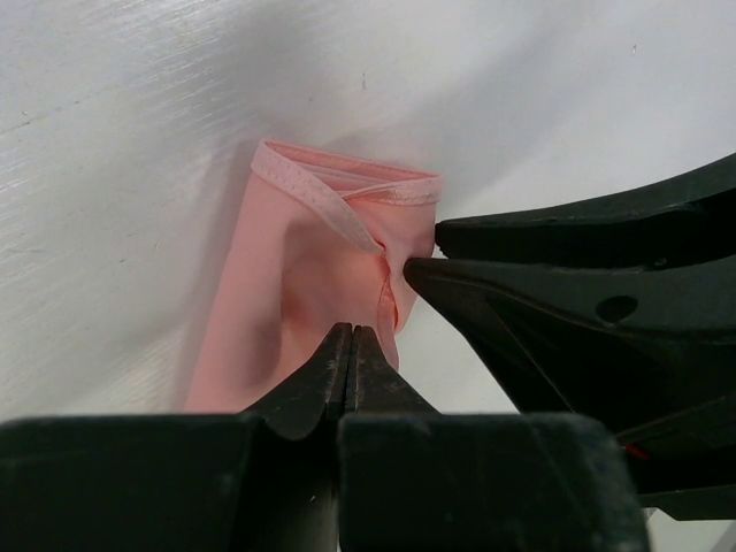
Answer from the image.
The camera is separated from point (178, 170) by 13.3cm.
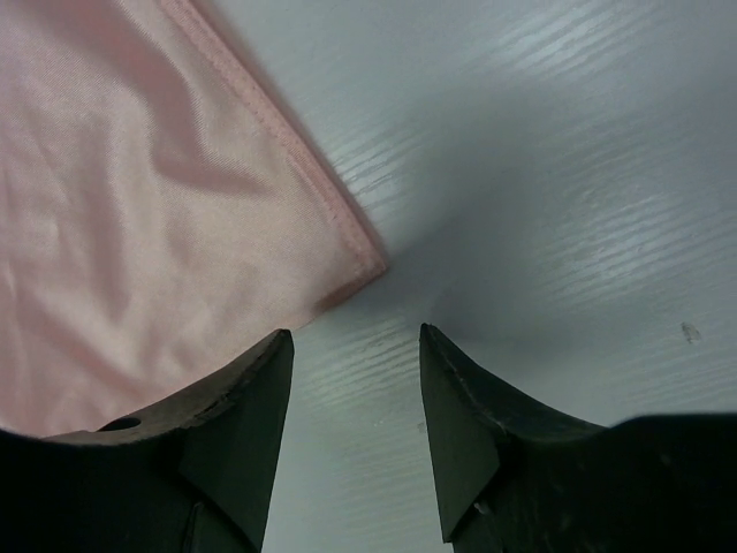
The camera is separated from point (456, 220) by 14.0cm.
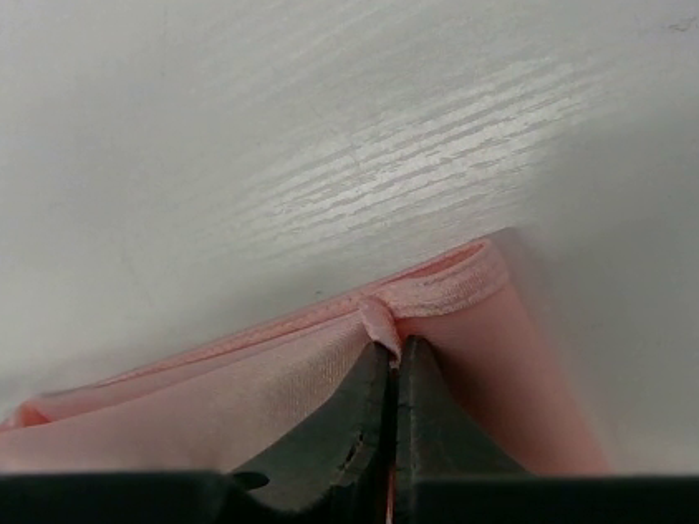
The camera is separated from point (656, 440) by 13.3cm.
